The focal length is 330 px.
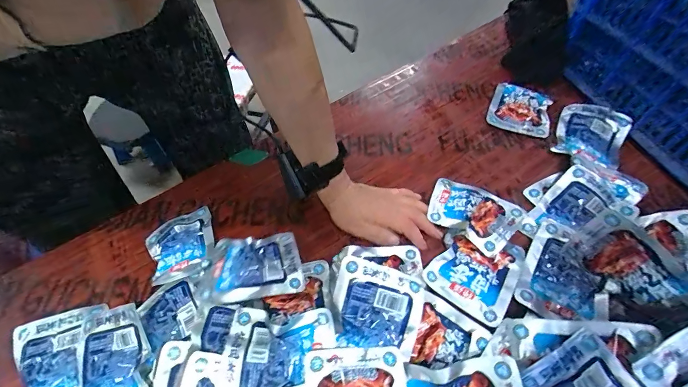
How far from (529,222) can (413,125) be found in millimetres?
250

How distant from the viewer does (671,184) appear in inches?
20.66

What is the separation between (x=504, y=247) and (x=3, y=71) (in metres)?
0.640

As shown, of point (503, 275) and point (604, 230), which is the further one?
point (503, 275)

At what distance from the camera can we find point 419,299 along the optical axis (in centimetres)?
37.4

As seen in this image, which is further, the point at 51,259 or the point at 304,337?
the point at 51,259

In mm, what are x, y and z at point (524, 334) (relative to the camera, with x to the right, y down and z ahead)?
(178, 138, 325)

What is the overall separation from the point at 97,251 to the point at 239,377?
0.304 m

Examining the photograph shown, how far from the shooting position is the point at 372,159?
54.5cm

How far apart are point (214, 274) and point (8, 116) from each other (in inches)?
12.55

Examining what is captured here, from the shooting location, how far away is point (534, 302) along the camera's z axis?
1.268 feet

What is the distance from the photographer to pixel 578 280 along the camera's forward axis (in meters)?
0.400

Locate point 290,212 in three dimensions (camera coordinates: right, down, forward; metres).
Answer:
(-0.078, 0.028, 0.485)

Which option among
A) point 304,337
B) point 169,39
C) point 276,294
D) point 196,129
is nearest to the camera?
point 304,337

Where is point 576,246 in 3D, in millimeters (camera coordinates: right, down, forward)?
(282, 64, 400)

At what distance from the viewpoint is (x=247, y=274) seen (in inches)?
16.08

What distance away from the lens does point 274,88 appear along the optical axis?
13.90 inches

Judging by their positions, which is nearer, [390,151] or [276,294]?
[276,294]

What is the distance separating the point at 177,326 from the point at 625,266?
505mm

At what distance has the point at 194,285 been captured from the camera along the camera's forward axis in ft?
1.348

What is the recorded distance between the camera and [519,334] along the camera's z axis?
32.8 cm

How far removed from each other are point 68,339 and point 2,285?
162 mm

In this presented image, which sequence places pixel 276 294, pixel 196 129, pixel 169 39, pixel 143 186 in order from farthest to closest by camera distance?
pixel 143 186 → pixel 196 129 → pixel 169 39 → pixel 276 294
